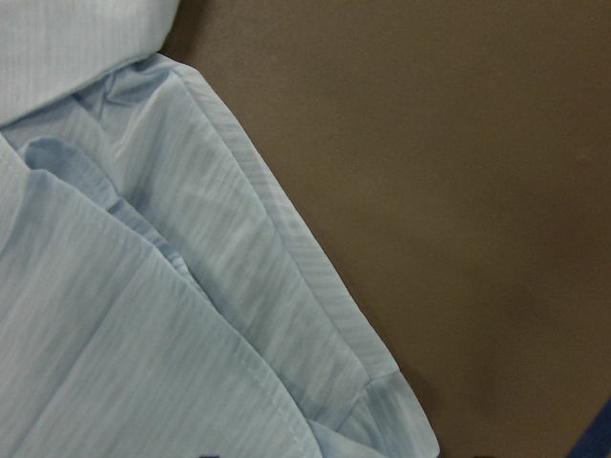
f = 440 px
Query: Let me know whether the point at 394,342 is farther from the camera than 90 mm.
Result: Yes.
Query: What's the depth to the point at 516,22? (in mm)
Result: 168 mm.
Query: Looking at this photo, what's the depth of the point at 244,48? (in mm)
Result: 185 mm.
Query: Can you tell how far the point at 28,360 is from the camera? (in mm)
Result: 181 mm.
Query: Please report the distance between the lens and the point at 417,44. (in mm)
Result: 174 mm.
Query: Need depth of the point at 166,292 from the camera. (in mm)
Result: 175 mm.
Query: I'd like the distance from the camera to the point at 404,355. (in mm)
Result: 163 mm.
